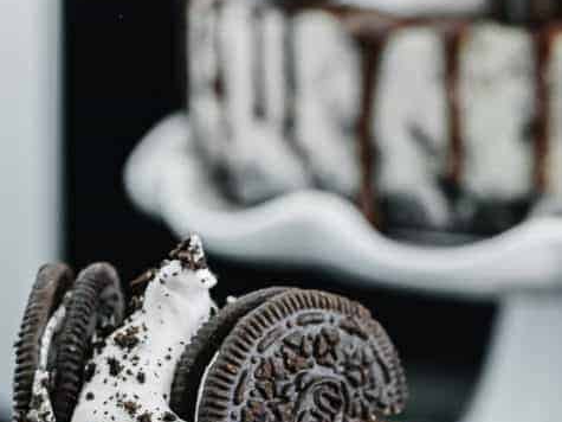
What depth would a depth sensor at the camera report for the oreo cookie at x=299, y=373?
About 66.0 centimetres.
